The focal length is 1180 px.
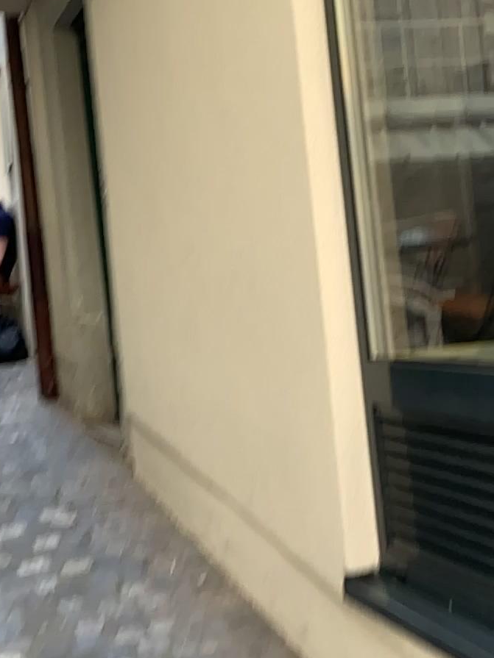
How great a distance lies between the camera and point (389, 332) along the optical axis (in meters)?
2.66

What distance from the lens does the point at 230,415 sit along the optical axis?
11.2 ft

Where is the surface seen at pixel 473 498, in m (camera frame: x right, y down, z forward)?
(0.41, 0.30, 2.21)

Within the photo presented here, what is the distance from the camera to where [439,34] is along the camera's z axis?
109 inches

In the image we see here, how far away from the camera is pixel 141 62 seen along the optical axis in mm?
4002

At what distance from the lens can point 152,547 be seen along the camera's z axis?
4049 mm

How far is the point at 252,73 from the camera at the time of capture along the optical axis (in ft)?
9.48

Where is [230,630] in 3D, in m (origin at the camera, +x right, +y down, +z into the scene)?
(-0.05, 0.80, 3.27)

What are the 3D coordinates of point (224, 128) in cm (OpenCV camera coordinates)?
(-6, -54, 317)

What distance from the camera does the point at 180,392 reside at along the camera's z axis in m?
3.94

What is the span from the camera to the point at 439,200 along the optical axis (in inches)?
109

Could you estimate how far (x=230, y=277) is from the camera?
327cm
